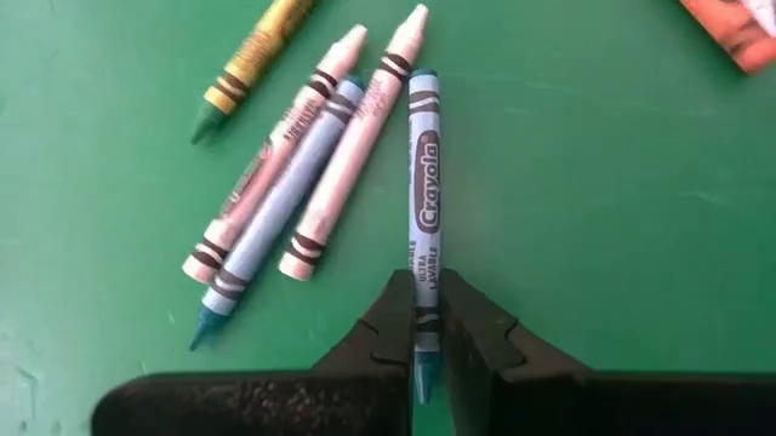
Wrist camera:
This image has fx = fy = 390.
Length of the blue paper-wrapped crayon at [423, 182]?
About 9.0 centimetres, I think.
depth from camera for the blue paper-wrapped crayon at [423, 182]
10.5 centimetres, roughly.
